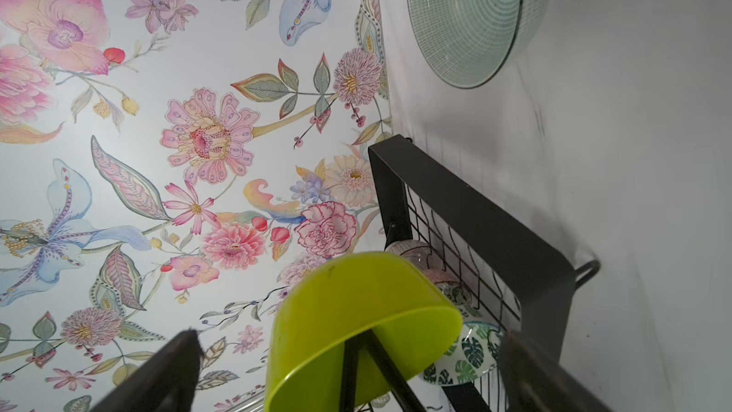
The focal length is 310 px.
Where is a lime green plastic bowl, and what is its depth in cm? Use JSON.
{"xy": [367, 291], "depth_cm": 14.8}
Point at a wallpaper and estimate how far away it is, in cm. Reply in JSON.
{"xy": [152, 114], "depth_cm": 43.7}
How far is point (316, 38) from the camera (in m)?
0.469
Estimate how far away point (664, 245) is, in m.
0.188
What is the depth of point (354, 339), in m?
0.209
